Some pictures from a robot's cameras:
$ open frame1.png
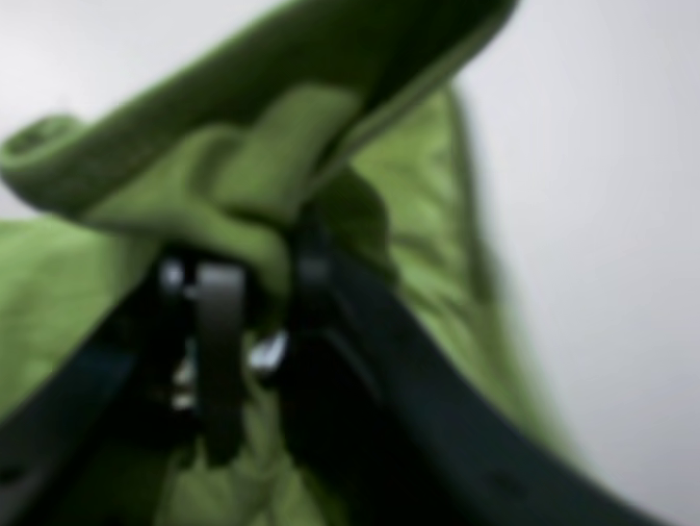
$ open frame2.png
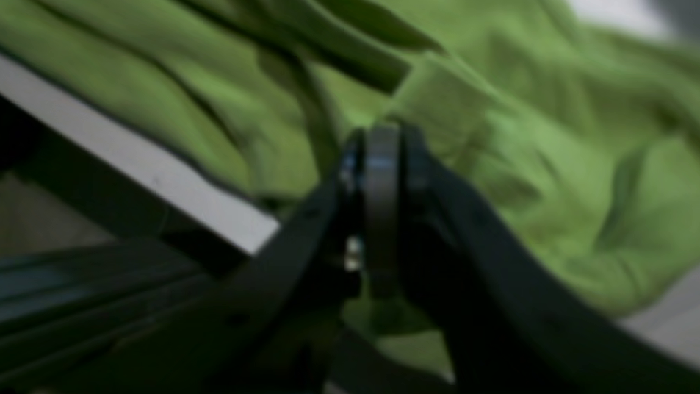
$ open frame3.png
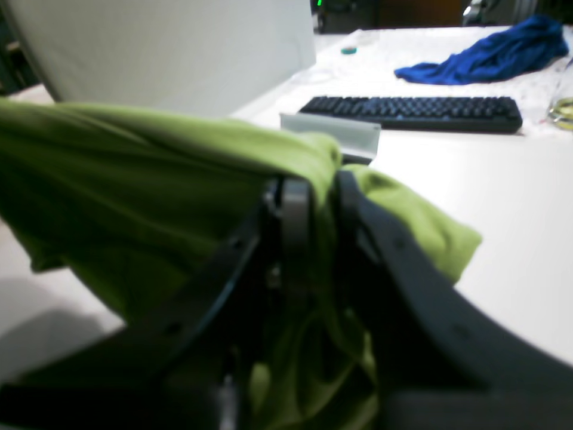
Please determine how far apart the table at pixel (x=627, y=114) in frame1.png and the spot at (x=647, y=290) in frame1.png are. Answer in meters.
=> Approximately 0.058 metres
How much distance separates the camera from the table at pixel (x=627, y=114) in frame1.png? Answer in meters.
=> Approximately 0.199 metres
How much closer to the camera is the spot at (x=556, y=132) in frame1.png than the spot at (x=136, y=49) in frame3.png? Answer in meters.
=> 0.432 metres
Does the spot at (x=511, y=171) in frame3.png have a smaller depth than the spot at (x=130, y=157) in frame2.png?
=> No
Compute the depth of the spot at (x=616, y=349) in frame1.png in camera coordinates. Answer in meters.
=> Approximately 0.178 metres
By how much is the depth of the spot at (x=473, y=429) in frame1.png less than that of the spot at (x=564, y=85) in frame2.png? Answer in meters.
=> 0.082 metres
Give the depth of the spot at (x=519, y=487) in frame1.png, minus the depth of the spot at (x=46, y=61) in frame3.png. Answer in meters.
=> -0.484 metres
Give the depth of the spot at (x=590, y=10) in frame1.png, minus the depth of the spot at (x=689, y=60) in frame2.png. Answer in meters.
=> 0.068 metres
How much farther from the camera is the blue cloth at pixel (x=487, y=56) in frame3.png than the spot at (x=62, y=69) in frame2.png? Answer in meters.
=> 0.533 metres
